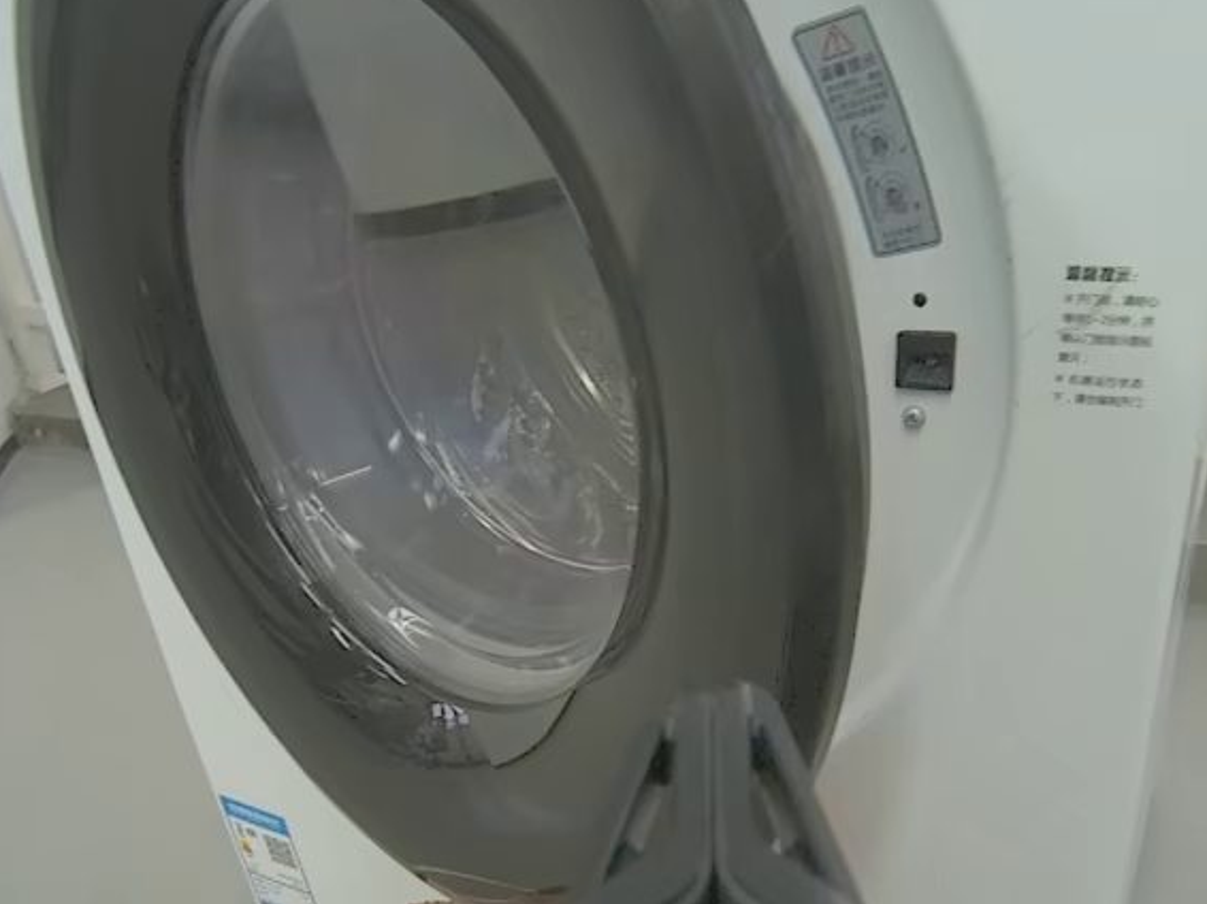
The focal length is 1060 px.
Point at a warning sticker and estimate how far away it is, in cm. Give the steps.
Pixel: (834, 43)
Edge pixels: (828, 19), (915, 251)
Span in the image = √((915 − 828)² + (251 − 19)²) = 248 px
True span ≈ 8.4 cm
Depth = focal length × true span / span in the image = 1060 × 8.4 / 248 = 35.9 cm
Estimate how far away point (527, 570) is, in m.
0.54
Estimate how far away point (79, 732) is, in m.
1.08
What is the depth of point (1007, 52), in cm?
32.4
